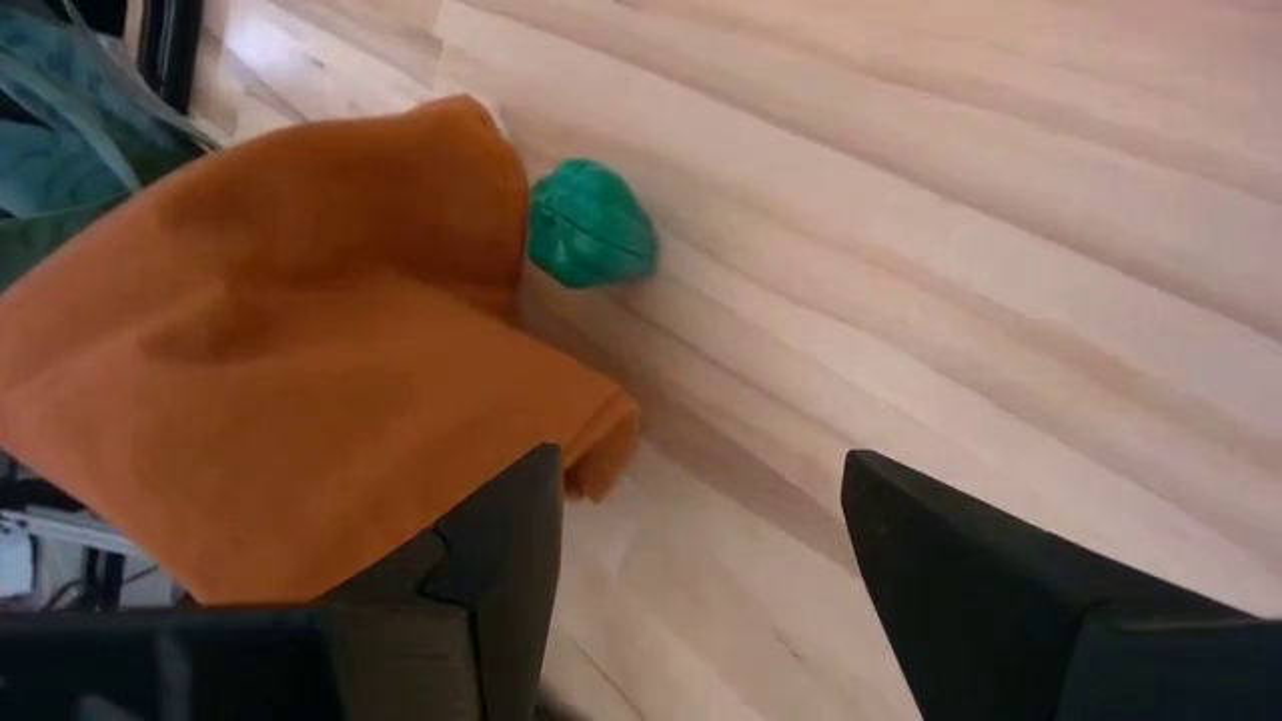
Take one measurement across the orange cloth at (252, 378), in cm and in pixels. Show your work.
Real span ≈ 20.6 cm
Edges: (20, 460), (517, 285)
Span in pixels = √((517 - 20)² + (460 - 285)²) = 527 px
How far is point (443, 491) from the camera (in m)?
0.183
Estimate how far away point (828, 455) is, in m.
0.245
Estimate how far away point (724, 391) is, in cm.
27.1
